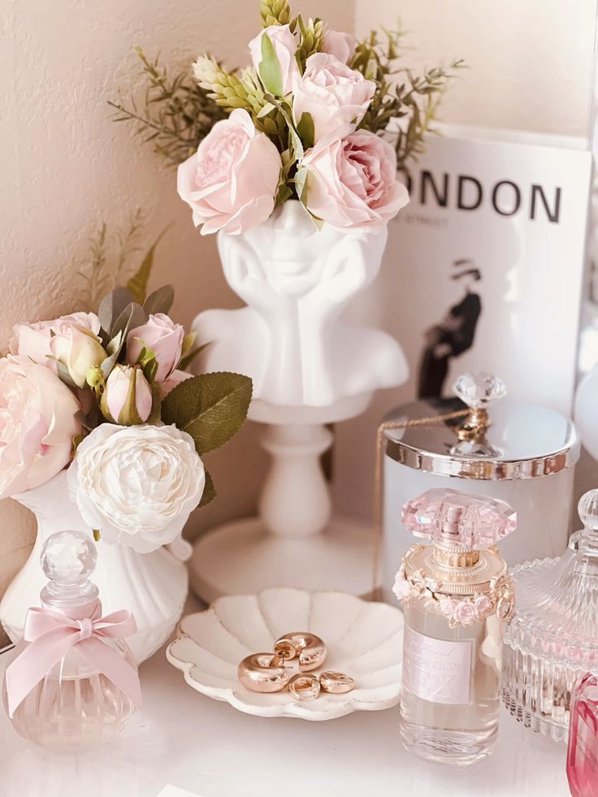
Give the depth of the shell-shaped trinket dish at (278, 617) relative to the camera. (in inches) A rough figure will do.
35in

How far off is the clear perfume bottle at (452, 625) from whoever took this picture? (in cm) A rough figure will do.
76cm

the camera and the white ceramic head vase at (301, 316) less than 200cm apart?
Yep

